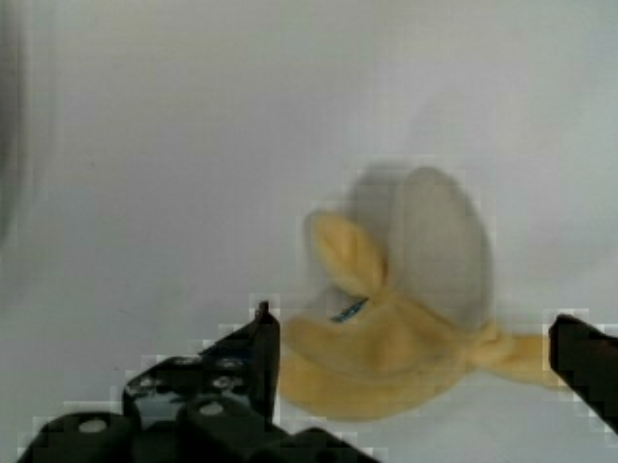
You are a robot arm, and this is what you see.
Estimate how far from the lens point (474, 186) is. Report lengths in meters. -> Approx. 0.218 m.
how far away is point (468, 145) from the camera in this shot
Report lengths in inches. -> Approx. 8.6 in.
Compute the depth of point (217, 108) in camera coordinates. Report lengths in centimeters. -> Approx. 21.9 cm.
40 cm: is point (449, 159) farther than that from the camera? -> No.
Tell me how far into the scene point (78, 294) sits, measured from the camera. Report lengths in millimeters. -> Approx. 216 mm.
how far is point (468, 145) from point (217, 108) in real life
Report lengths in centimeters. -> Approx. 9.3 cm.
